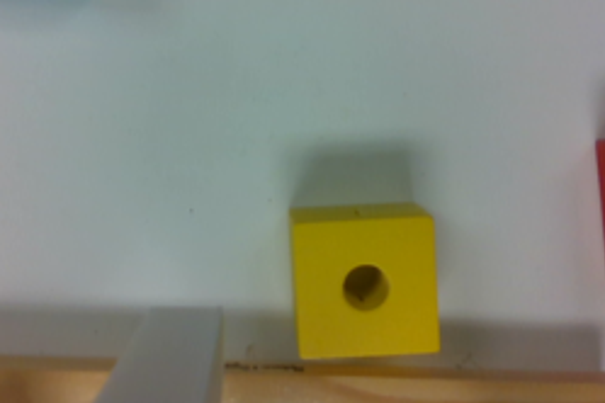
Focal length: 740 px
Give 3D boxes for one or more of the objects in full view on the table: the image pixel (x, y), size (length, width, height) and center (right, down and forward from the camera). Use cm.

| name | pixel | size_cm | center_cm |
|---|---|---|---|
| yellow cube | [365, 277] | [5.1, 5.1, 3.1] | [2.1, 2.7, 28.6] |

